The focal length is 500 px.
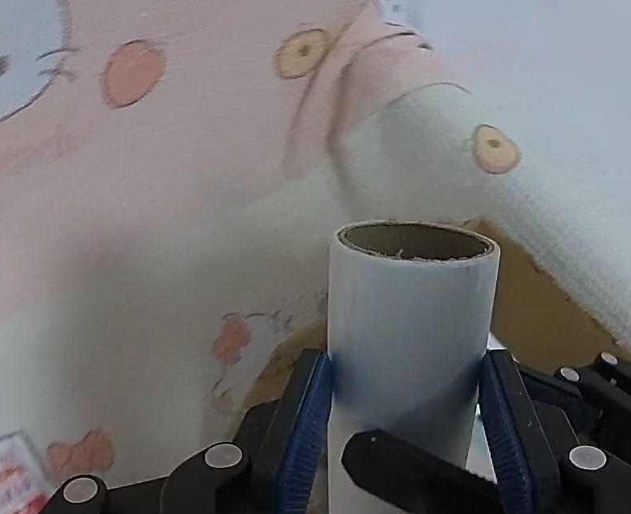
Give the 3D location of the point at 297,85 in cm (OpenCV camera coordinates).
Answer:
(-2.6, -20.1, 56.3)

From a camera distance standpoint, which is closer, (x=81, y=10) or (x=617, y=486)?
(x=617, y=486)

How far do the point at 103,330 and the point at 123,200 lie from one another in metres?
0.136

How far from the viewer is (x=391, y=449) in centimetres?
11.1

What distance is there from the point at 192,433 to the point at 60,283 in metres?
0.180

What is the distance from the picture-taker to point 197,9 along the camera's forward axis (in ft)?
1.421

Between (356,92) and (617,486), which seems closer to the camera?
(617,486)

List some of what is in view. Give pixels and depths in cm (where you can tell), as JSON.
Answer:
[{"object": "white cardboard tube", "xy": [410, 311], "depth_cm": 10.7}, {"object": "cartoon-cat blanket", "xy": [20, 199], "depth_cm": 39.0}, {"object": "red-and-white pouch", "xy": [8, 494]}]

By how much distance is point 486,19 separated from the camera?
0.539m

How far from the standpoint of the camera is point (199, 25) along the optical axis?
1.466 ft

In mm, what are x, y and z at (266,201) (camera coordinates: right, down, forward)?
(-60, -66, 598)

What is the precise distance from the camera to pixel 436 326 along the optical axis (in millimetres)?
107

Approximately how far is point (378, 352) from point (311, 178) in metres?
0.513

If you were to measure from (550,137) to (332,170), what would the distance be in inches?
10.27

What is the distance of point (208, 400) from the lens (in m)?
0.408

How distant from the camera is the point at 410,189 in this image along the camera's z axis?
52.9 cm

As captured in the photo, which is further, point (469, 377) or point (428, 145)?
point (428, 145)

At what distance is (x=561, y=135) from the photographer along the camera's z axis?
0.503 meters
